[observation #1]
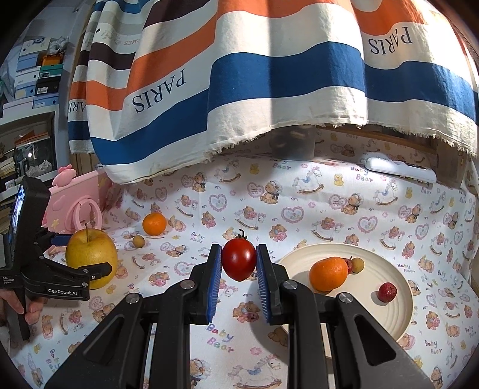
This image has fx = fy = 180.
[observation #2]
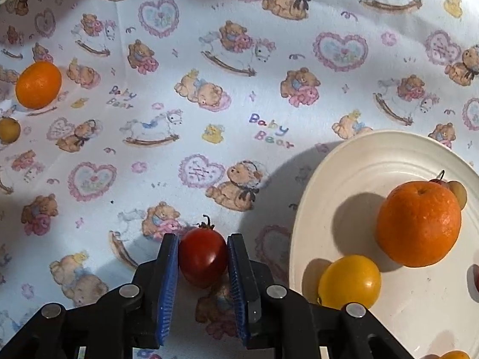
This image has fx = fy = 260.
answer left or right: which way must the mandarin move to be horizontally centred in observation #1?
left
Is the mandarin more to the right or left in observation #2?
right
